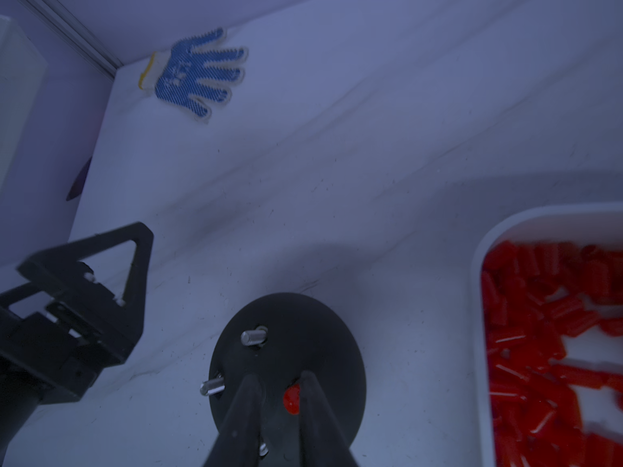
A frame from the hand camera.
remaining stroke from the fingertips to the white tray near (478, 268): 9.0 centimetres
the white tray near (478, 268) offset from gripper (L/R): 13.4 centimetres to the right
